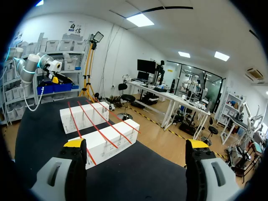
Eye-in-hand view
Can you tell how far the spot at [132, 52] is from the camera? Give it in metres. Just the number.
3.040
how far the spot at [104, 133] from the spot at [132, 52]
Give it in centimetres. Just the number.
345.1
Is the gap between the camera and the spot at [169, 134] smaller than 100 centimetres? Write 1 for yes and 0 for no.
0
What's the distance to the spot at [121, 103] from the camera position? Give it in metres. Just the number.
2.797
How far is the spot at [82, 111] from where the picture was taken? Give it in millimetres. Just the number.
365
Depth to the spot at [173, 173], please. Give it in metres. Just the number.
0.244
